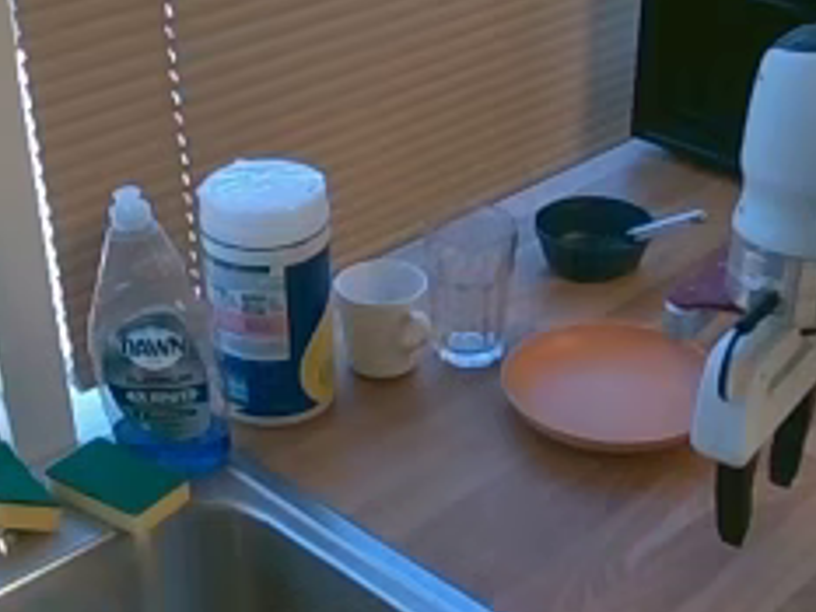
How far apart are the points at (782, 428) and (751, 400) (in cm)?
16.7
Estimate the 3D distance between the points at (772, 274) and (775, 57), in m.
0.132
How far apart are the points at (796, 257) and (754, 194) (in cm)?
4.6
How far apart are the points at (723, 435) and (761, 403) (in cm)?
3.3
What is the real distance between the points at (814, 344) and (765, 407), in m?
0.076
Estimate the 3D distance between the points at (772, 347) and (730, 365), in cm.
3.3
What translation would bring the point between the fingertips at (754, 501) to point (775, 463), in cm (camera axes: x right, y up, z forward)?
2.2, 2.5, 2.4
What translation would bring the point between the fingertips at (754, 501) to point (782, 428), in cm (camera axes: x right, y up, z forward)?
2.2, 5.2, 0.9
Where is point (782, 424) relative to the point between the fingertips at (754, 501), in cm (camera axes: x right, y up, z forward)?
2.2, 5.4, 0.7
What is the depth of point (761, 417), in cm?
88.3
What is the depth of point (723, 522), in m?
0.960
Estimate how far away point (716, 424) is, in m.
0.868
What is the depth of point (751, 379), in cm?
84.8
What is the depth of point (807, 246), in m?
0.849
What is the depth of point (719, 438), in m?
0.870
